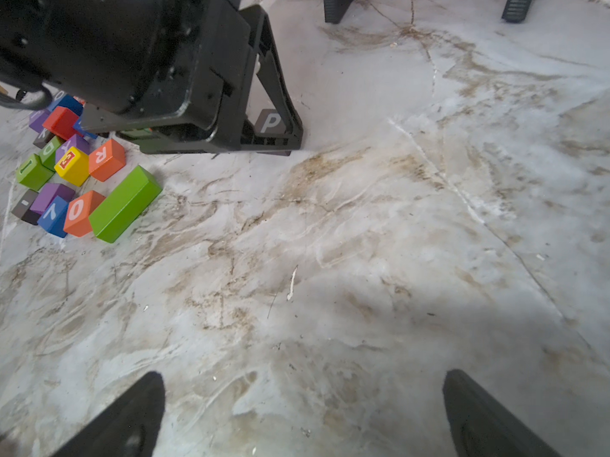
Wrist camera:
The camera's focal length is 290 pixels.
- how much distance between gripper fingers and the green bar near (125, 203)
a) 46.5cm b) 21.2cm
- b
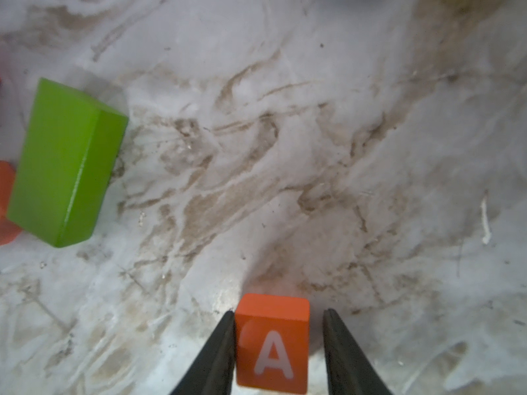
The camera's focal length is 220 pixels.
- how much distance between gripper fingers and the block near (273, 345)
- 1.7cm
